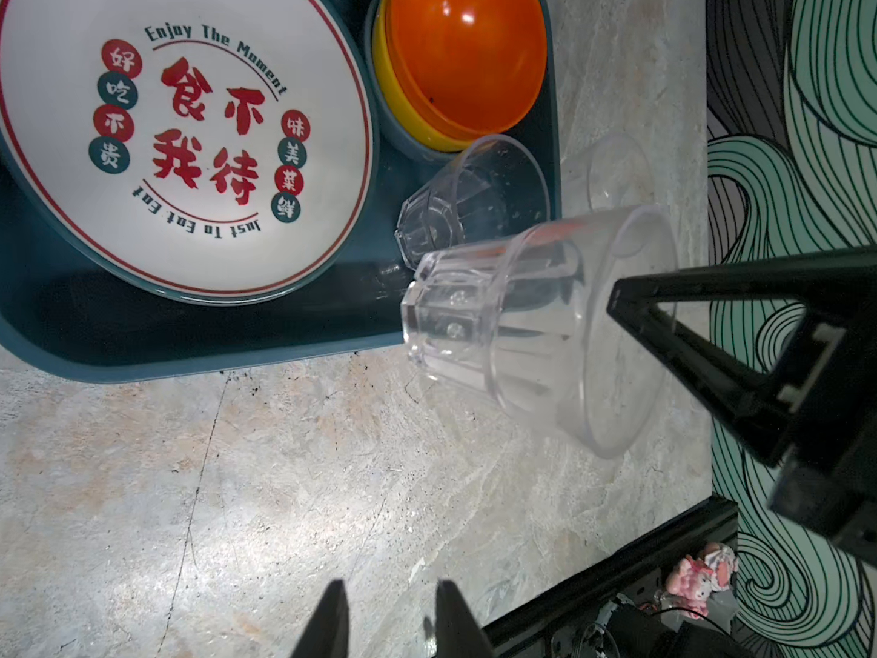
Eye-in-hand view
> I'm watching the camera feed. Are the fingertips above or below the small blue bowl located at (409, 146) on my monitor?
below
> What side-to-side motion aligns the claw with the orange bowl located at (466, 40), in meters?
right 0.056 meters
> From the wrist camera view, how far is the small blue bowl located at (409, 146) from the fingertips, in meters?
~0.276 meters
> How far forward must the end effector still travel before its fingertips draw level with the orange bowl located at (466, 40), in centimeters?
~28.2 centimeters
